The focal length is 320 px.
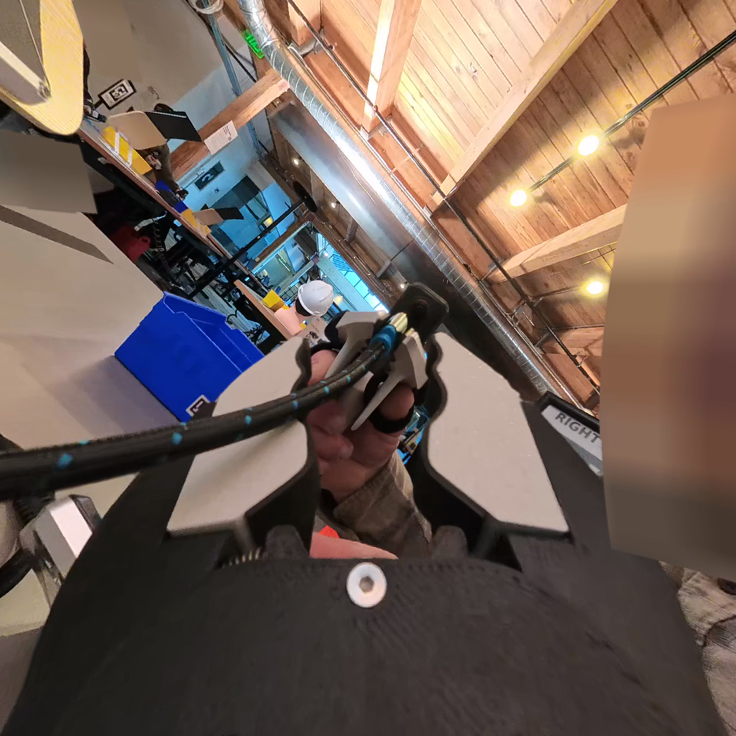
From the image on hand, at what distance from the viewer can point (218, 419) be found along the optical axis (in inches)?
2.68

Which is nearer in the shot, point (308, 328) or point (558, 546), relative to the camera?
point (558, 546)

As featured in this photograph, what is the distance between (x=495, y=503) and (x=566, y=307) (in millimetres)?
4708

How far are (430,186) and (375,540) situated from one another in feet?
15.470

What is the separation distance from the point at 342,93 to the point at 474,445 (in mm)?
5258

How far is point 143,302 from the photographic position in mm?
620

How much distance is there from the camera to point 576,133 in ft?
8.249

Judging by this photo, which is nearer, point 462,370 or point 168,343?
point 462,370

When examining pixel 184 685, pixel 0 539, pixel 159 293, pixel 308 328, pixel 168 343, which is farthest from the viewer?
pixel 308 328

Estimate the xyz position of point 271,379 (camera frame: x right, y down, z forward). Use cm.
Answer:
(-3.0, 0.4, 9.9)

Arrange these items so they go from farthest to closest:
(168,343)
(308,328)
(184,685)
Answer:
(308,328)
(168,343)
(184,685)

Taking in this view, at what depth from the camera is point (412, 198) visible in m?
4.091

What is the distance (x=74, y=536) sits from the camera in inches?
4.95

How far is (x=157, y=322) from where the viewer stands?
39.5 cm

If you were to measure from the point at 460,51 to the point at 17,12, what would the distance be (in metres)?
3.627

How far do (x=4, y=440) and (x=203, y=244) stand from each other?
4.039 metres

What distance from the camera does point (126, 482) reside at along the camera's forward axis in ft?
0.893

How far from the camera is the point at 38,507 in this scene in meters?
0.194

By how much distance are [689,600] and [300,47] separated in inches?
214.86

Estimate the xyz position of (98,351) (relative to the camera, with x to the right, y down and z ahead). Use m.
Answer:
(-0.323, -0.020, 0.381)

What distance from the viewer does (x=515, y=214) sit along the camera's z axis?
3.605 metres

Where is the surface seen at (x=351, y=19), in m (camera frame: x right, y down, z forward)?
(-0.176, -3.720, 3.352)

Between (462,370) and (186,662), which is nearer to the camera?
(186,662)
